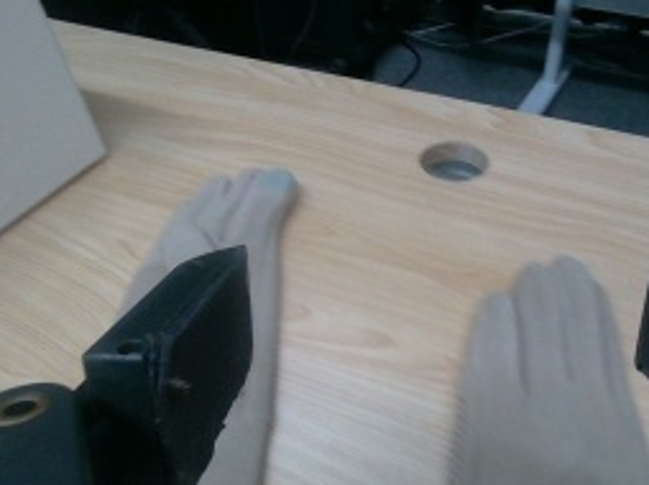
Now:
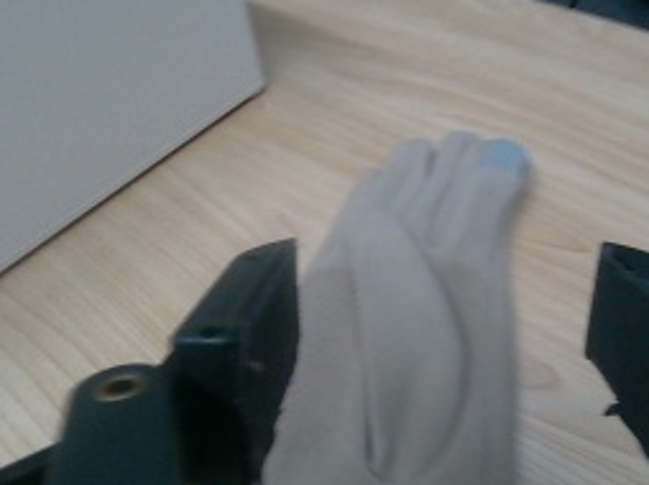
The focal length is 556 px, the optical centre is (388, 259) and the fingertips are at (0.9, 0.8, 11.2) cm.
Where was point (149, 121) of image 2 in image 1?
[11, 185]
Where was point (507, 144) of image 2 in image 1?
[281, 171]
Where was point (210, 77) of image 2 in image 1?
[59, 149]
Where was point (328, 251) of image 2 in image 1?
[150, 255]
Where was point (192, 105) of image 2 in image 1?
[46, 171]
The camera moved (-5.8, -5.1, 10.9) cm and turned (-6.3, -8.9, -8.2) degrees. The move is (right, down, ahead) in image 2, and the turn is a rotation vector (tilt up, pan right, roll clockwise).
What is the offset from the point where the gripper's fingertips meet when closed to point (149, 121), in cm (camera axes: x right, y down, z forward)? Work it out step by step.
In image 1: (11, 185)
Lens distortion: small
Corrected for the turn = (11, 185) rotated by (6.3, 8.9, 8.2) degrees = (136, 86)
Parallax in y = 86 - 121 = -35 px
Pixels from centre = 86 - 259 = -173 px
Depth = (focal length * move down - pixels from centre * move ahead) / parallax = (556 * (-5.1) - (-173) * 10.9) / (-35) = (-2835.6 - (-1885.7)) / (-35) = -949.9 / (-35) = 27.1 cm
Right of the camera = (x - centre x) * depth / focal length = (149 - 388) * 27.1 / 556 = -11.6 cm
Down from the camera = (y - centre y) * depth / focal length = (121 - 259) * 27.1 / 556 = -6.7 cm
Offset = (right, down, depth) - fingertips = (-11.6, -6.7, 27.1) - (0.9, 0.8, 11.2) = (-12.5, -7.5, 15.9) cm
Would the fingertips close on that exact spot? no
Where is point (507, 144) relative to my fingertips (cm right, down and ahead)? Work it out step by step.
In image 1: (281, 171)
Lens distortion: small
Corrected for the turn = (281, 171) rotated by (6.3, 8.9, 8.2) degrees = (385, 101)
Parallax in x = 385 - 507 = -122 px
Pixels from centre = 385 - 388 = -3 px
Depth = (focal length * move right - pixels from centre * move ahead) / parallax = (556 * (-5.8) - (-3) * 10.9) / (-122) = (-3224.8 - (-32.7)) / (-122) = -3192.1 / (-122) = 26.2 cm
Right of the camera = (x - centre x) * depth / focal length = (507 - 388) * 26.2 / 556 = 5.6 cm
Down from the camera = (y - centre y) * depth / focal length = (144 - 259) * 26.2 / 556 = -5.4 cm
Offset = (right, down, depth) - fingertips = (5.6, -5.4, 26.2) - (0.9, 0.8, 11.2) = (4.7, -6.2, 15.0) cm
Would the fingertips close on that exact spot? no
